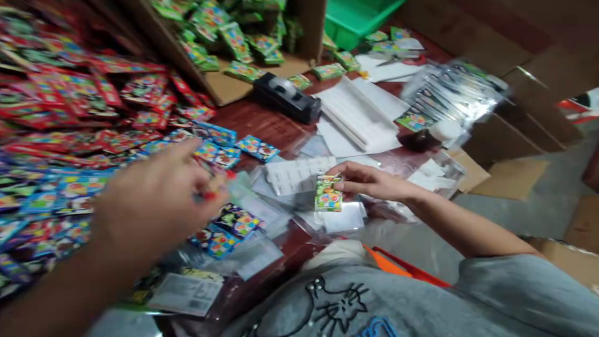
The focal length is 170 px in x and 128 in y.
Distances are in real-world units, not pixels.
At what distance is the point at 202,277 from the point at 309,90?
562 millimetres

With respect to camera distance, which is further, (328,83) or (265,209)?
(328,83)

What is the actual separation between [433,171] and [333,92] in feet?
2.28

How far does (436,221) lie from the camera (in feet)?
0.79

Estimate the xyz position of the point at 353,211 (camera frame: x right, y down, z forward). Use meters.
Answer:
(0.111, 0.117, 0.338)

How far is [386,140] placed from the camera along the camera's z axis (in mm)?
420

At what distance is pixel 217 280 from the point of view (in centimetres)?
29.6

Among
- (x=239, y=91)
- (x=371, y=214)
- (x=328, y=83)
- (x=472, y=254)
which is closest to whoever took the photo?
(x=472, y=254)

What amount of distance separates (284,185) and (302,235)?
0.439 feet

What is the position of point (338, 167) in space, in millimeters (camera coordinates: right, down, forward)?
(69, -2, 292)

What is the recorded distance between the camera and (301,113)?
0.40 meters

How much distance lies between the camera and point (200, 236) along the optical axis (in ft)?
1.04

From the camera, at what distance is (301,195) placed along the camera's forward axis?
36.4cm

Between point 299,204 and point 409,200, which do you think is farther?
point 299,204

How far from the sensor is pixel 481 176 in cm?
88.5

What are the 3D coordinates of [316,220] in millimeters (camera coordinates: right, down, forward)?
(35, 139, 347)

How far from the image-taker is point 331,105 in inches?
18.25

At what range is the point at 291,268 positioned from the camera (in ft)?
1.08

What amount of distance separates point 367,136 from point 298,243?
0.37 meters

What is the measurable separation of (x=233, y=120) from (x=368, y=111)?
1.109ft

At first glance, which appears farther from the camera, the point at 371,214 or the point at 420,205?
the point at 371,214

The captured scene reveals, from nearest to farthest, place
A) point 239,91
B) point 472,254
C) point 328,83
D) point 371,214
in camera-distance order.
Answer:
point 472,254, point 239,91, point 328,83, point 371,214

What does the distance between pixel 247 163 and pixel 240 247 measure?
0.700 ft
